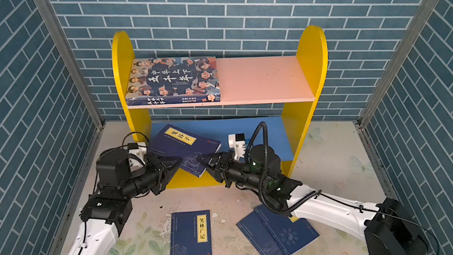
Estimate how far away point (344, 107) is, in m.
1.24
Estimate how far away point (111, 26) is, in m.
0.95
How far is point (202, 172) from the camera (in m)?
0.74
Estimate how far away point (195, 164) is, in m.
0.76
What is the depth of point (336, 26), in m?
0.95
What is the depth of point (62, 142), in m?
1.01
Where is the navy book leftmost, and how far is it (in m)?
(191, 248), 0.868 m
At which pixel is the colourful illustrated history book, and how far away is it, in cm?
(152, 81), 73.2 cm
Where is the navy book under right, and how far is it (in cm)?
(253, 225), 92.1 cm
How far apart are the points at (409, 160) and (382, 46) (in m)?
0.42
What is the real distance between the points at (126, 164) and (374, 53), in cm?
96.8
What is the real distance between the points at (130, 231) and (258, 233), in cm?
42.2
